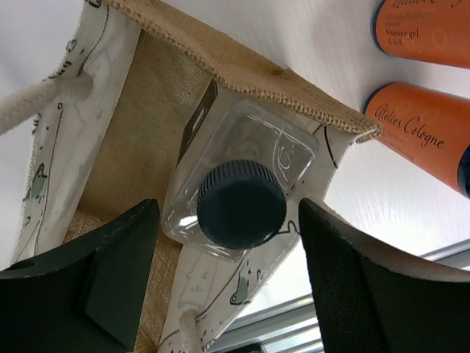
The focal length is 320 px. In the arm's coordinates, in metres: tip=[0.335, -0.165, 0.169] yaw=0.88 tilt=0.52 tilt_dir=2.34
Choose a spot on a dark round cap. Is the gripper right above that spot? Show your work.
Dark round cap: at (241, 200)
Spot straight below the gripper: (225, 207)
Offset right in the image ≈ 0.004 m
Offset up in the image ≈ 0.017 m
Image right, in the arm's axes = (cos(yaw), sin(yaw)) = (cos(0.88), sin(0.88)) = (0.637, 0.771)
Image up, in the arm's axes = (-sin(yaw), cos(yaw)) = (-0.771, 0.637)
Move = offset right · image right + offset up · image up = 0.004 · (0.637, 0.771) + 0.017 · (-0.771, 0.637) = (-0.011, 0.014) m
Target = tip + move = (0.335, -0.165) + (-0.011, 0.014) = (0.324, -0.151) m
Distance to move = √((-0.011)² + 0.014²) = 0.018 m
Lined up (within 0.02 m)? 0.018 < 0.02, so yes
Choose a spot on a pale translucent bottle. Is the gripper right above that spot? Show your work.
Pale translucent bottle: at (250, 154)
Spot straight below the gripper: (225, 207)
Offset right in the image ≈ 0.009 m
Offset up in the image ≈ 0.030 m
Image right, in the arm's axes = (cos(yaw), sin(yaw)) = (cos(0.88), sin(0.88)) = (0.637, 0.771)
Image up, in the arm's axes = (-sin(yaw), cos(yaw)) = (-0.771, 0.637)
Move = offset right · image right + offset up · image up = 0.009 · (0.637, 0.771) + 0.030 · (-0.771, 0.637) = (-0.017, 0.026) m
Target = tip + move = (0.335, -0.165) + (-0.017, 0.026) = (0.318, -0.139) m
Distance to move = √((-0.017)² + 0.026²) = 0.031 m
Lined up (within 0.02 m)? 0.031 ≥ 0.02, so no
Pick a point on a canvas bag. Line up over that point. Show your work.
Canvas bag: at (149, 57)
Spot straight below the gripper: (225, 207)
Offset right in the image ≈ -0.056 m
Offset up in the image ≈ 0.064 m
Image right, in the arm's axes = (cos(yaw), sin(yaw)) = (cos(0.88), sin(0.88)) = (0.637, 0.771)
Image up, in the arm's axes = (-sin(yaw), cos(yaw)) = (-0.771, 0.637)
Move = offset right · image right + offset up · image up = -0.056 · (0.637, 0.771) + 0.064 · (-0.771, 0.637) = (-0.085, -0.002) m
Target = tip + move = (0.335, -0.165) + (-0.085, -0.002) = (0.250, -0.167) m
Distance to move = √((-0.085)² + (-0.002)²) = 0.085 m
Lined up before moving (within 0.02 m)? 0.085 ≥ 0.02, so no
